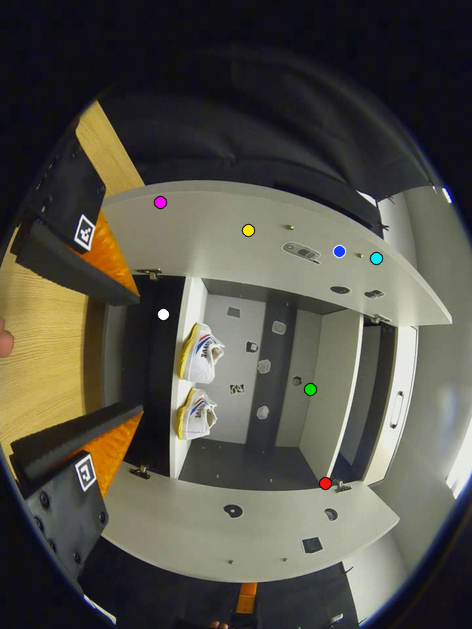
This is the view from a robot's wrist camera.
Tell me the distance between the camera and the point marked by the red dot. 15.1 inches
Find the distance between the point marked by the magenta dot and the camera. 6.4 inches
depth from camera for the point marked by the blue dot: 8.0 inches
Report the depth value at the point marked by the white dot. 28.0 inches
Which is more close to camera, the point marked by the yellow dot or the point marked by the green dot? the point marked by the yellow dot
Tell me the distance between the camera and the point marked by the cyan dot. 7.1 inches
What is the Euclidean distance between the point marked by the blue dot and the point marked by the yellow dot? 4.6 inches
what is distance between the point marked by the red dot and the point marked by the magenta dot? 27.4 inches
